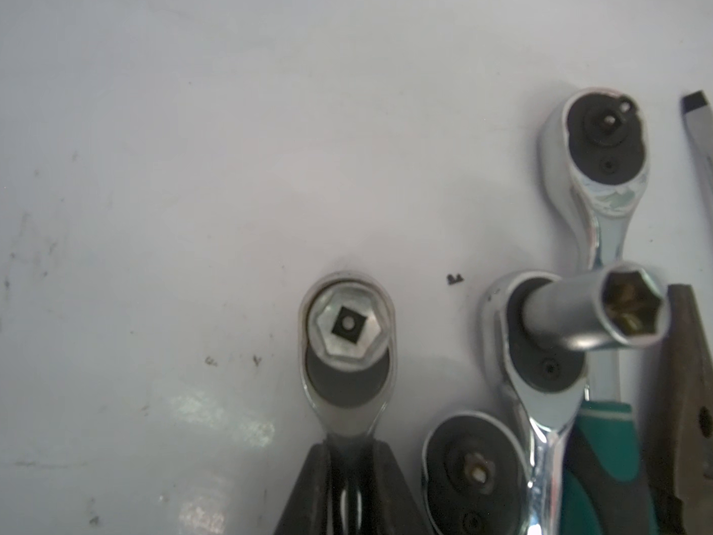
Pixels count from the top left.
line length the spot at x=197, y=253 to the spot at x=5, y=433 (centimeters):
6.9
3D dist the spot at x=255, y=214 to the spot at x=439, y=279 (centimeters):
6.1
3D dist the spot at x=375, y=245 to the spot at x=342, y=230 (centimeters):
1.1
